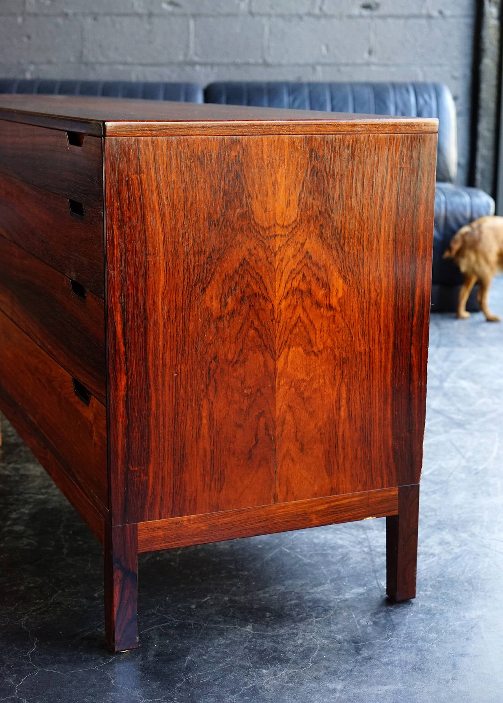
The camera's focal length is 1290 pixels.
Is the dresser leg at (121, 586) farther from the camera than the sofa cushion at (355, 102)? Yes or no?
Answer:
No.
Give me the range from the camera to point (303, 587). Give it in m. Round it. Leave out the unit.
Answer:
2.00
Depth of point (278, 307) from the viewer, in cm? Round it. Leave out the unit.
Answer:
179
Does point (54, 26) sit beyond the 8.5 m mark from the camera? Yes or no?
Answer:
No.
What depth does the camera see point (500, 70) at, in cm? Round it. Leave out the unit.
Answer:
472
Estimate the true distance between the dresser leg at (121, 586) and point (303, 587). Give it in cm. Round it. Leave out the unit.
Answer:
34
